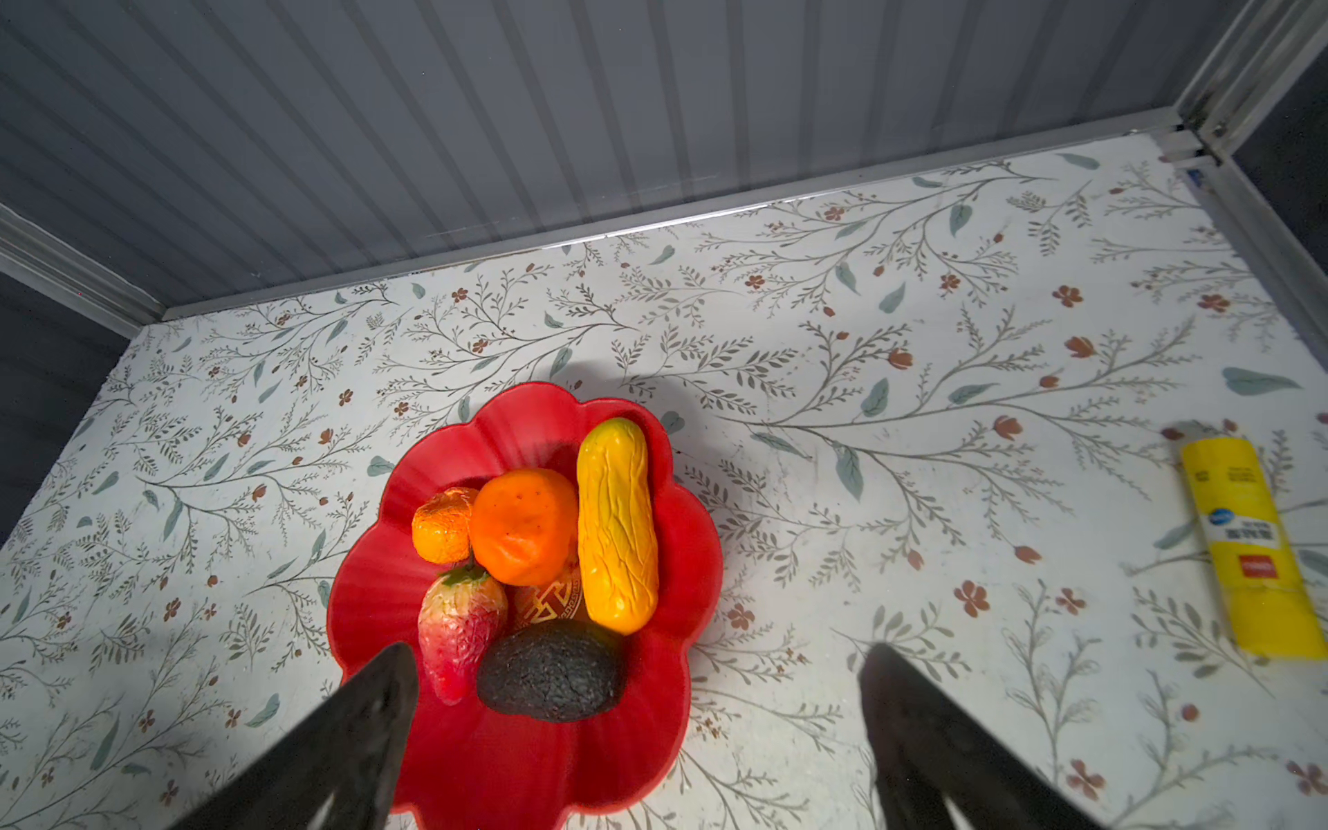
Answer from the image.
Is the yellow oblong fruit near (x=615, y=526) under 33 millimetres wide?
=> no
If the red flower-shaped fruit bowl near (x=495, y=770) is your reference, is the yellow oblong fruit near (x=615, y=526) up or down in this image?
=> up
Is the width of the big orange near (x=523, y=517) shorter than 100 millimetres?
=> yes
Which way in the image, up or down, should the robot move the red flower-shaped fruit bowl near (x=495, y=770) to put it at the big orange near (x=523, y=517)?
=> up
in the picture, is the big orange near (x=523, y=517) down or up relative to the dark avocado?
=> up
